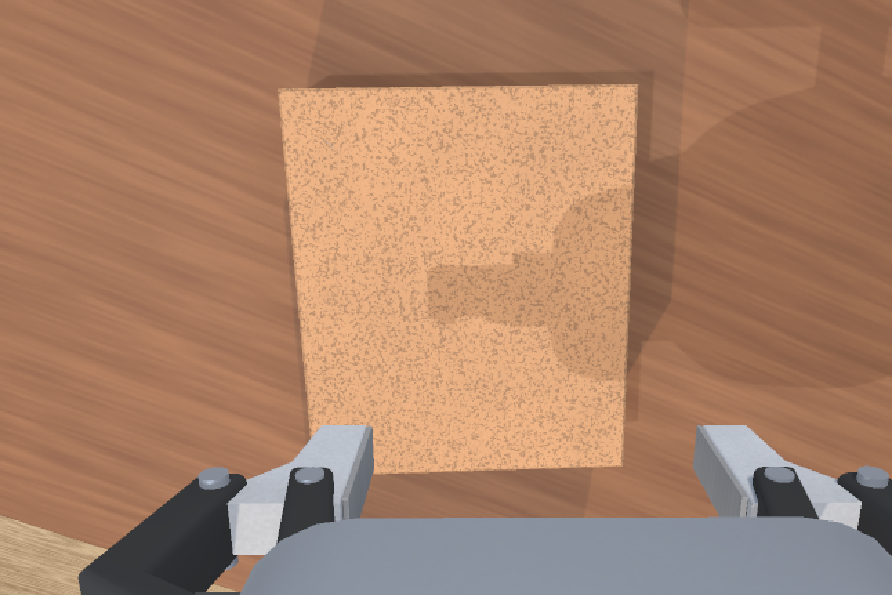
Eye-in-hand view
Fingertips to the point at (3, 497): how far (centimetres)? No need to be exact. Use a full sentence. The straight-line distance between the gripper tips and the point at (3, 497) is 25 centimetres.
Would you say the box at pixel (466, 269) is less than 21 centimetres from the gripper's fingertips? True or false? True
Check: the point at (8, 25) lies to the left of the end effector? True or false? True
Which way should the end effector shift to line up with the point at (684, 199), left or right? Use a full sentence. For alignment with the point at (684, 199), the direction of travel is right.
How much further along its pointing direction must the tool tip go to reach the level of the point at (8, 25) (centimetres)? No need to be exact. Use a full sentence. Along the tool axis, the point at (8, 25) sits beyond the tool tip by 14 centimetres.
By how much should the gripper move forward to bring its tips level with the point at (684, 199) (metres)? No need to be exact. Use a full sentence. The forward offset of the point at (684, 199) from the gripper's fingertips along the approach axis is 0.14 metres.
